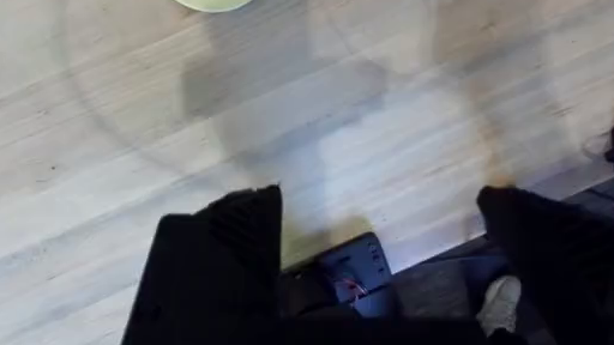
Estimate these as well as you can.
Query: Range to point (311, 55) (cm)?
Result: Approximately 41.7 cm.
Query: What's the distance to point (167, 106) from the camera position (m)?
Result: Approximately 0.407 m.
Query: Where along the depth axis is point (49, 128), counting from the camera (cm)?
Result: Approximately 39.2 cm.
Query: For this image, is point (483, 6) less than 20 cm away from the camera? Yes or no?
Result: No.
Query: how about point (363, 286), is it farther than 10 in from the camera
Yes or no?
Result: Yes.
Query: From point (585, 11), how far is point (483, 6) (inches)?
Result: Approximately 4.5 in.
